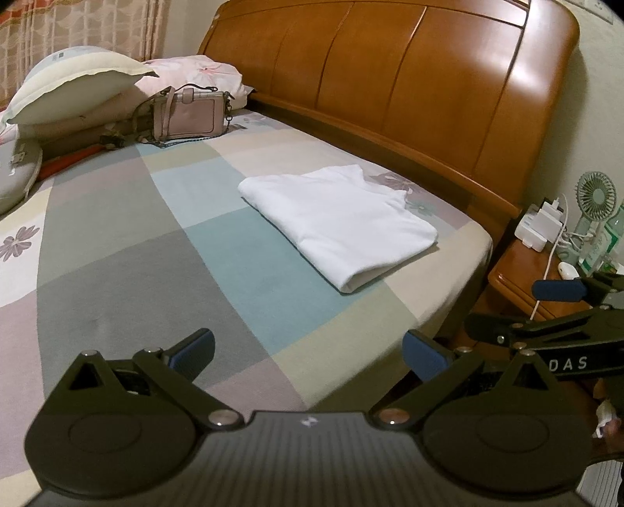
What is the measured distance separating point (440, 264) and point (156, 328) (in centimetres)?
38.3

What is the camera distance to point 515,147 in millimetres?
416

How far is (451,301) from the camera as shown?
36.8 centimetres

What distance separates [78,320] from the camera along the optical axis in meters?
0.24

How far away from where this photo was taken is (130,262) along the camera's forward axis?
1.062 feet

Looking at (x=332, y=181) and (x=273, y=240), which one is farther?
(x=332, y=181)

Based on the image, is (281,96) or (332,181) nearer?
(332,181)

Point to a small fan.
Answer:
(594, 194)

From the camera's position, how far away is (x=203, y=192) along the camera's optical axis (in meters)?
0.47

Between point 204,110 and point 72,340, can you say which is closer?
point 72,340

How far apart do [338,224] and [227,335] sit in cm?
20.9

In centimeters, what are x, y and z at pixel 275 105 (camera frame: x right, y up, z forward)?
(-11.2, 53.5, 88.9)

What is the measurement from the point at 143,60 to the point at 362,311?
235.6cm

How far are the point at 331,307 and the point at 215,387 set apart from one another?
0.15m

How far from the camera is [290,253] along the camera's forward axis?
1.224 ft

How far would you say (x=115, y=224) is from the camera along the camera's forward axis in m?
0.38

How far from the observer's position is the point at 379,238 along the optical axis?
0.39 metres

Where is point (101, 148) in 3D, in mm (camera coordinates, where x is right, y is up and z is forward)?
(-562, 308, 593)
